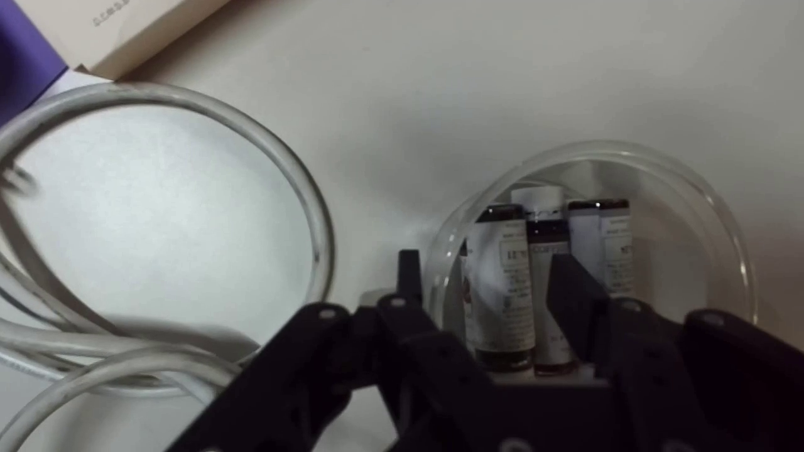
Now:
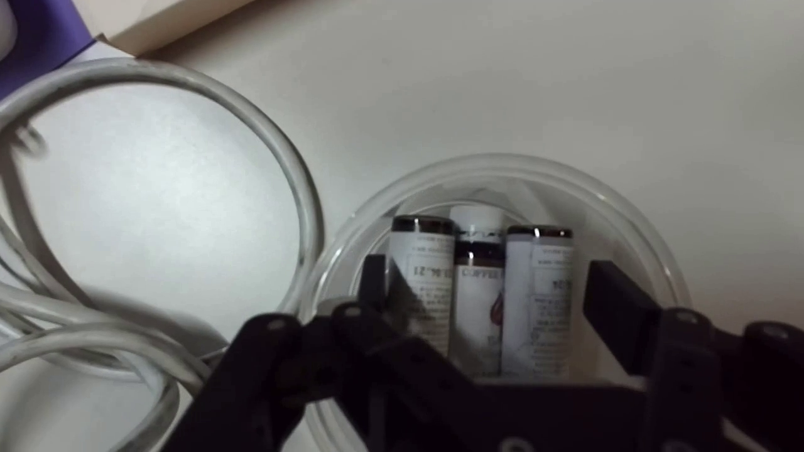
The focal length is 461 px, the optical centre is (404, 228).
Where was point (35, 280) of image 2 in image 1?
[60, 318]
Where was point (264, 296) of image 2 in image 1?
[286, 296]
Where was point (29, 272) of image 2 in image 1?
[51, 311]
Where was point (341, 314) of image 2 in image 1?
[387, 304]
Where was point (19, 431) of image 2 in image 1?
out of view
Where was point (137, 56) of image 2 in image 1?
[115, 80]
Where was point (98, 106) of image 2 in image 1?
[83, 136]
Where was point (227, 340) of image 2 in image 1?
[260, 341]
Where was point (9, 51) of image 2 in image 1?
out of view
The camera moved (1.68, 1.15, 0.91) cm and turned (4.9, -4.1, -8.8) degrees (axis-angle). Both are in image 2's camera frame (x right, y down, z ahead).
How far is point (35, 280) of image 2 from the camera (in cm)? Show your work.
Match in image 1: (60, 318)
Lens distortion: small
With the camera's turn undone = (60, 318) rotated by (-4.9, 4.1, 8.8) degrees = (92, 304)
Parallax in x = 92 - 35 = 57 px
Pixels from centre = 92 - 404 = -312 px
Depth = (focal length · move right - pixels from centre · move ahead) / parallax = (461 · 1.68 - (-312) · 0.91) / 57 = (774.48 - (-283.92)) / 57 = 1058.4 / 57 = 18.6 cm
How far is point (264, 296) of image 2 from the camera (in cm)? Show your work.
Match in image 1: (286, 296)
Lens distortion: small
With the camera's turn undone = (286, 296) rotated by (-4.9, 4.1, 8.8) degrees = (307, 319)
Parallax in x = 307 - 264 = 43 px
Pixels from centre = 307 - 404 = -97 px
Depth = (focal length · move right - pixels from centre · move ahead) / parallax = (461 · 1.68 - (-97) · 0.91) / 43 = (774.48 - (-88.27)) / 43 = 862.75 / 43 = 20.1 cm
